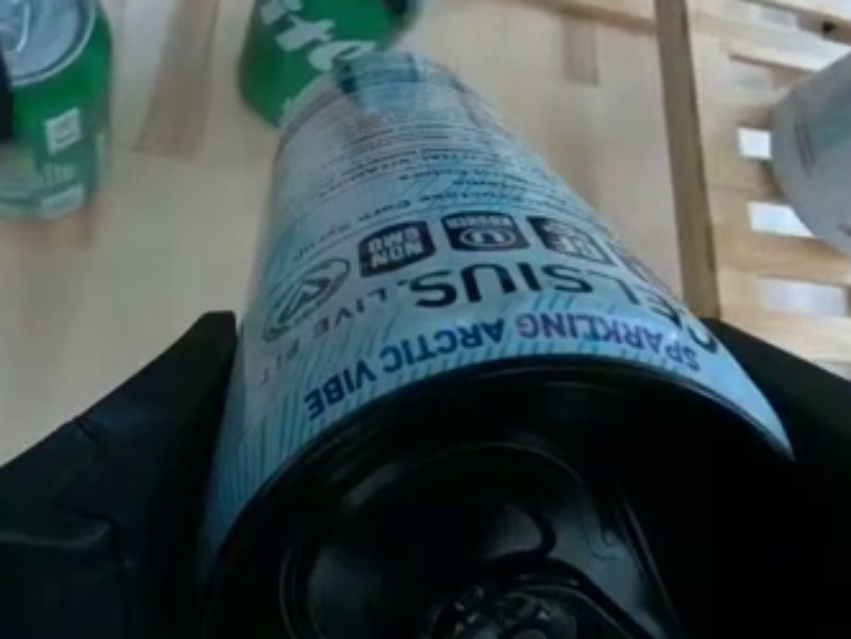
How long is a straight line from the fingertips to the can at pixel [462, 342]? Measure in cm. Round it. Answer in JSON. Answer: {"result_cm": 5}
